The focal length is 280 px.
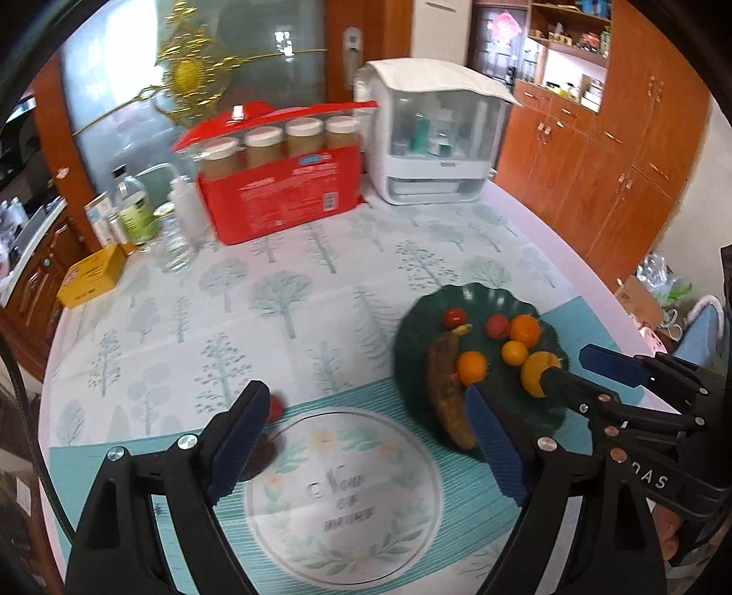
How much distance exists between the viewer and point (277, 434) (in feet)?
0.898

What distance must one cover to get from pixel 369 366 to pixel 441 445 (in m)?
0.126

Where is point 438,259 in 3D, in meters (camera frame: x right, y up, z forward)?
(0.122, 0.083, 0.449)

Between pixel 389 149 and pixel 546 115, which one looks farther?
pixel 546 115

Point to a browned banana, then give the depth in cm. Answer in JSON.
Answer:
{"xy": [445, 389], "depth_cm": 27.1}

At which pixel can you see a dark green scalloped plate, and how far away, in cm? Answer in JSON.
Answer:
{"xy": [412, 320], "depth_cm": 34.4}

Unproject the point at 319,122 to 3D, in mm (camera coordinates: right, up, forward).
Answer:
(-71, 295, 369)

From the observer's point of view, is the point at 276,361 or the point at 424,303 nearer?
the point at 276,361

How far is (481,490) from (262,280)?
1.336ft

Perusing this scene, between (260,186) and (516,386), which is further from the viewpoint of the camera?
(260,186)

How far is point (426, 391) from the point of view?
0.296 metres

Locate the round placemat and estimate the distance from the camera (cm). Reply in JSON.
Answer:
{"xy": [342, 494], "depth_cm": 23.8}

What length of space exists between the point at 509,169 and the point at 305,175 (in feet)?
6.927

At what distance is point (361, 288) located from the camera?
406 millimetres

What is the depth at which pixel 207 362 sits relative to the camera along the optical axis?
32.2 cm

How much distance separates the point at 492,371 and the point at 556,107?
6.647ft

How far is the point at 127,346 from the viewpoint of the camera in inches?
12.78

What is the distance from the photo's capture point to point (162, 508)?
197mm

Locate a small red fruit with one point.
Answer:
(274, 407)

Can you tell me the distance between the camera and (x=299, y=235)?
0.481 m

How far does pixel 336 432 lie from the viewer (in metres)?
0.279
